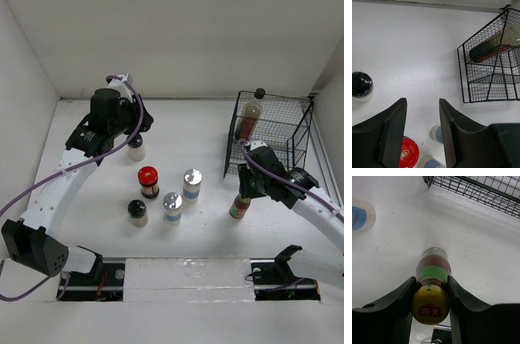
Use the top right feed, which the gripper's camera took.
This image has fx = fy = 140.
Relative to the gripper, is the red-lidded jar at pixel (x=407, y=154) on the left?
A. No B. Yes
B
